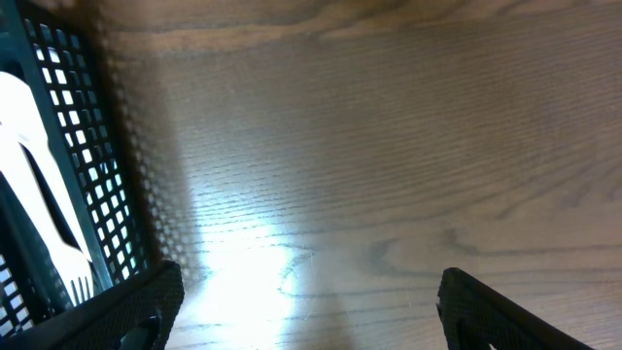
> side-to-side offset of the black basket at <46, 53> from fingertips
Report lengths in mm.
About 146 mm left, I think.
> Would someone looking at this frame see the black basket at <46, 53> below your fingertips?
No.
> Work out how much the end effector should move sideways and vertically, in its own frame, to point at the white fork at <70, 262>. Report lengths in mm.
It's 198 mm left and 103 mm down in the gripper's frame.
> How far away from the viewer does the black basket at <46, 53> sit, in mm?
Maybe 173 mm.
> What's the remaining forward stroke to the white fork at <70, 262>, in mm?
About 132 mm.
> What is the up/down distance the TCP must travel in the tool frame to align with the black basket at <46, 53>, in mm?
Approximately 60 mm up.
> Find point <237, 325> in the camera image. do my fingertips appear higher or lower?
In the camera image, the fingertips appear higher than point <237, 325>.
